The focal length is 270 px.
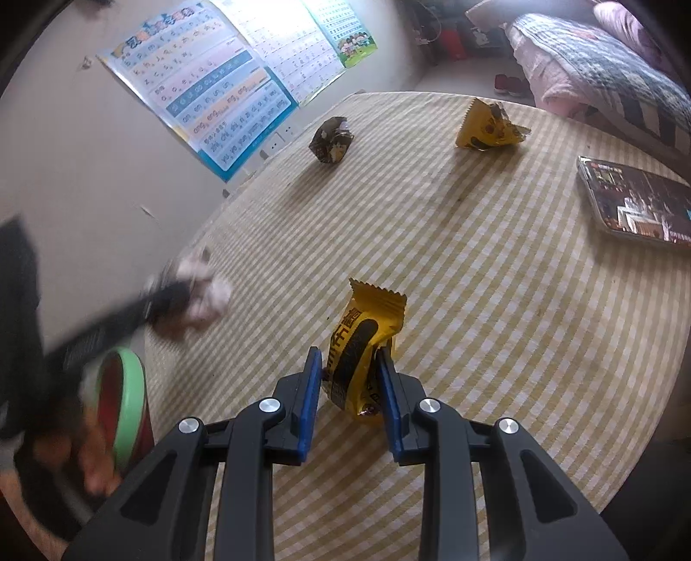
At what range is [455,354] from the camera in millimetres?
123

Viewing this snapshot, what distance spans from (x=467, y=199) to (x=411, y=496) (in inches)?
7.27

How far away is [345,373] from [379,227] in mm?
121

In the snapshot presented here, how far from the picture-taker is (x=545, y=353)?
99 mm

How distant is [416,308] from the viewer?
14.7 centimetres

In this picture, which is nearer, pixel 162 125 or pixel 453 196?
pixel 453 196

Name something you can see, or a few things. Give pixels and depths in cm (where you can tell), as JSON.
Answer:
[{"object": "yellow snack packet", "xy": [367, 341], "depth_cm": 10.0}, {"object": "flat dark box", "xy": [635, 203]}, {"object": "dark crumpled wrapper", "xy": [331, 140], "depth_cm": 24.4}, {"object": "table", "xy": [497, 268], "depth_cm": 13.3}, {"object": "alphabet poster", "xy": [203, 99], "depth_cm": 49.6}]

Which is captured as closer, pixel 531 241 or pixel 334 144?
pixel 531 241

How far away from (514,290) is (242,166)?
2.461ft

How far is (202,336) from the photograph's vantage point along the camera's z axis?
0.235 meters

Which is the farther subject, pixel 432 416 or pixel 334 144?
pixel 334 144

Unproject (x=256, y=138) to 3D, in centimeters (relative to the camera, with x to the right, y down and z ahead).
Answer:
(-26.7, -45.5, 66.5)

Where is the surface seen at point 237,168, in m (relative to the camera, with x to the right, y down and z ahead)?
(-0.307, -0.345, 0.647)

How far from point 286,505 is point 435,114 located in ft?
1.239

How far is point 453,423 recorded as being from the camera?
64mm

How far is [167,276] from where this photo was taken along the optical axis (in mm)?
160

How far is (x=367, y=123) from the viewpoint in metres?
0.288

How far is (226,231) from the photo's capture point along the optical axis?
32.0 cm
